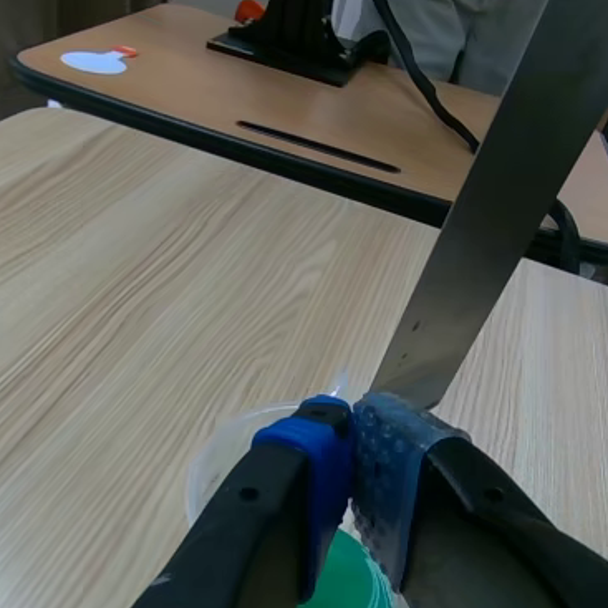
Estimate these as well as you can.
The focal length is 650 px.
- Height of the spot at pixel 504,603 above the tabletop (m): 0.189
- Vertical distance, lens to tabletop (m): 0.258
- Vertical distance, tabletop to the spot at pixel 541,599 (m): 0.197
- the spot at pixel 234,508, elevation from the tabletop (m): 0.186
